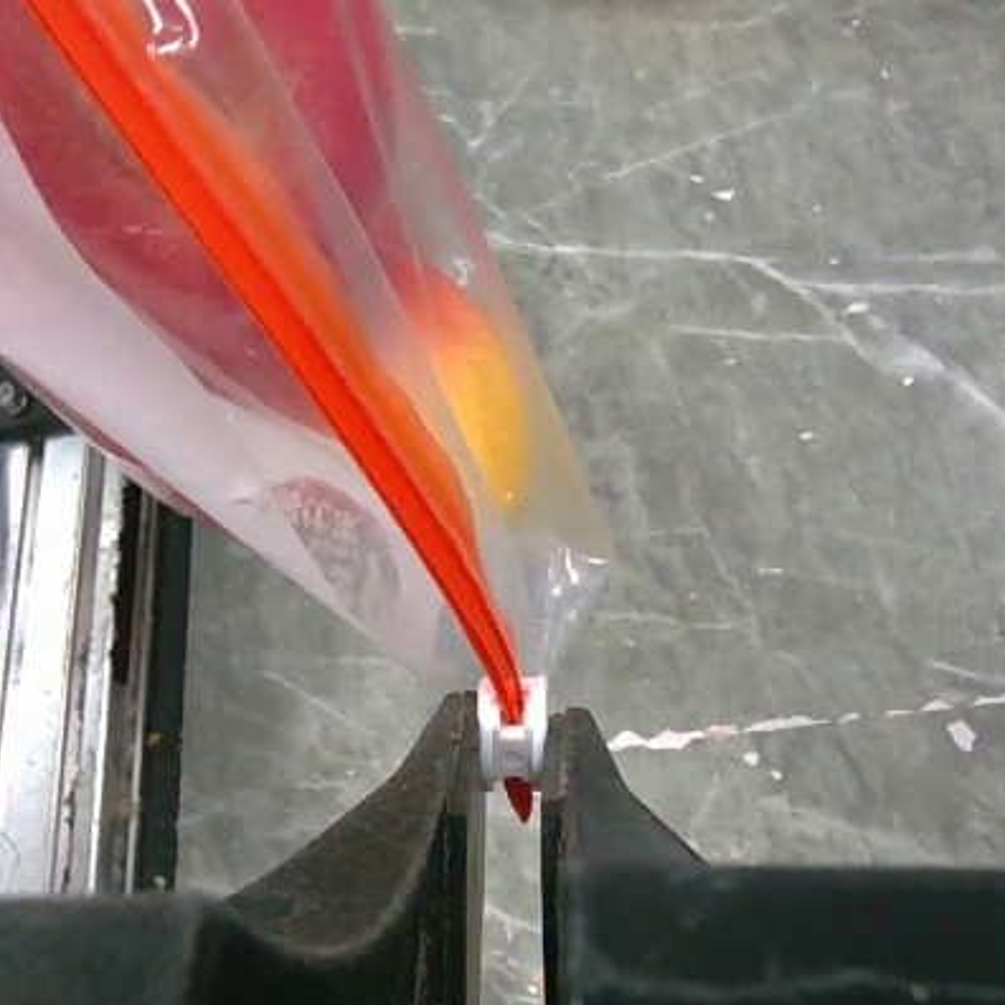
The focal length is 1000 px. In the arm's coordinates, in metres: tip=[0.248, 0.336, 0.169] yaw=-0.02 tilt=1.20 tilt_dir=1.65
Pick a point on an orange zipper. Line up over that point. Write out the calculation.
Orange zipper: at (224, 196)
Where the gripper would land: (546, 714)
Gap right in the image ≈ -0.017 m
Gap up in the image ≈ 0.042 m
Image right, in the arm's axes = (cos(yaw), sin(yaw)) = (cos(-0.02), sin(-0.02)) = (1.000, -0.020)
Image up, in the arm's axes = (-sin(yaw), cos(yaw)) = (0.020, 1.000)
Move = gap right × image right + gap up × image up = -0.017 × (1.000, -0.020) + 0.042 × (0.020, 1.000) = (-0.016, 0.042) m
Target = tip + move = (0.248, 0.336) + (-0.016, 0.042) = (0.232, 0.378) m
Distance to move = √((-0.016)² + 0.042²) = 0.045 m
Lined up before the move (within 0.02 m)? 0.045 ≥ 0.02, so no
